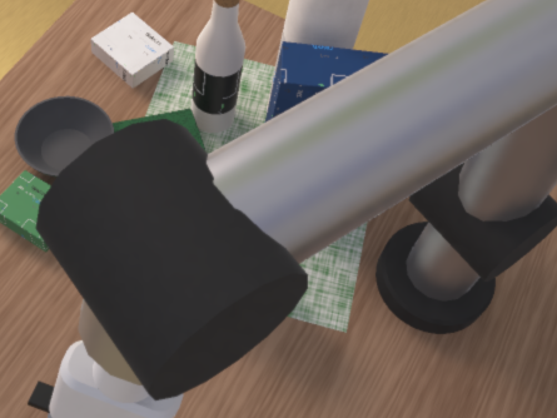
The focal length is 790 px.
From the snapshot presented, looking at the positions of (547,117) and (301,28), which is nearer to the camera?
(547,117)

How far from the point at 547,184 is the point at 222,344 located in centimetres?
41.4

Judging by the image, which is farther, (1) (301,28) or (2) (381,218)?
(2) (381,218)

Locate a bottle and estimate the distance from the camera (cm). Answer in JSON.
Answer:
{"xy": [219, 60], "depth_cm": 93.4}

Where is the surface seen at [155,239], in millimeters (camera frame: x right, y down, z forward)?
(-61, 15, 384)

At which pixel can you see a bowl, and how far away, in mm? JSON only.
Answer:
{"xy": [59, 132], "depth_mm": 1015}

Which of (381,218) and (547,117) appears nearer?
(547,117)

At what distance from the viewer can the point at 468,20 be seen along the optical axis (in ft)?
1.603

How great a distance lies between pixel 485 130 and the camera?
1.551 feet

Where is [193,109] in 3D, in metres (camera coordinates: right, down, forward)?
(-0.113, -0.132, 1.037)

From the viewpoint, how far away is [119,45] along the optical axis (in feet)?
3.514

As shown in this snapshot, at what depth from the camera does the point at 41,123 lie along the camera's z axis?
3.295 feet

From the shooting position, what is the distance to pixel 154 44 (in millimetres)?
1081

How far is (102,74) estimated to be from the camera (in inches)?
42.47

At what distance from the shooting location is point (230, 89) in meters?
0.986

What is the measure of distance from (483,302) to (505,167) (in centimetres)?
28.1

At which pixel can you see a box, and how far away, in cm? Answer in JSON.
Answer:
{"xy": [132, 49], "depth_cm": 107.1}

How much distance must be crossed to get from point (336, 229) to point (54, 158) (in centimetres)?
64.2

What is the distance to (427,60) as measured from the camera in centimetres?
46.4

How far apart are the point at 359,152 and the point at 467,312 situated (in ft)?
1.799
